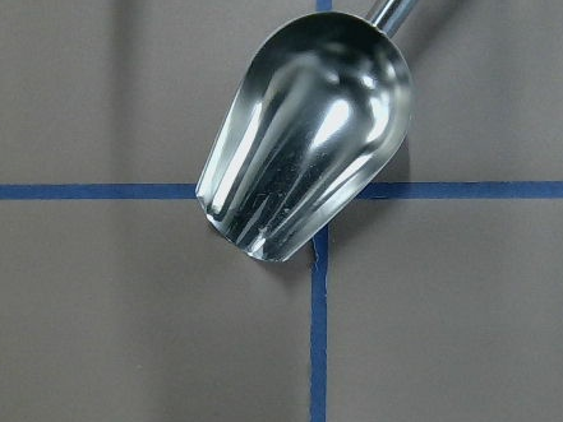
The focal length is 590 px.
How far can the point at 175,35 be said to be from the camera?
1.275 feet

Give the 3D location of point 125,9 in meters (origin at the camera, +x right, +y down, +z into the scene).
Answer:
(-0.102, -0.132, 0.395)

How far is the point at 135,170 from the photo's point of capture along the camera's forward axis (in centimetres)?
38.2

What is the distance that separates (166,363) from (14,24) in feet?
0.815

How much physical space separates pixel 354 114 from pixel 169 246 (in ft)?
0.463

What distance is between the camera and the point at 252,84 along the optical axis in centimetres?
34.3

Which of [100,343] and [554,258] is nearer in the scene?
[554,258]

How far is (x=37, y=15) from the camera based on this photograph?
0.403 m

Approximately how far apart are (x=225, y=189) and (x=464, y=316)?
0.161 metres

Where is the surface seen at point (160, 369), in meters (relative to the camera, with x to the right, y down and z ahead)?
(-0.076, 0.099, 0.366)

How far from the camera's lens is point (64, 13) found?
0.401 m

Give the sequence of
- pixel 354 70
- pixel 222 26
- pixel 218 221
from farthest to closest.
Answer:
1. pixel 222 26
2. pixel 218 221
3. pixel 354 70

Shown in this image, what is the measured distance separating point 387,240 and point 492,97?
0.349ft

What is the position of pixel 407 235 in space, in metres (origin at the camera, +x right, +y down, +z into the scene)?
(0.076, 0.015, 0.355)

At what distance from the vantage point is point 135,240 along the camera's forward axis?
0.377m

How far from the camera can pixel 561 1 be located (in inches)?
14.12

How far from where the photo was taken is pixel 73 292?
1.241ft

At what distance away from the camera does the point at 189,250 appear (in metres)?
0.372

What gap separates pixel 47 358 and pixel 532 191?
0.318 meters

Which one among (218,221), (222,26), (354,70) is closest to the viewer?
(354,70)

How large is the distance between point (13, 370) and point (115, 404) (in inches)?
2.83

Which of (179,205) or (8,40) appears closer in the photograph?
(179,205)

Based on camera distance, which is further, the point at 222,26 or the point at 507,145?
the point at 222,26
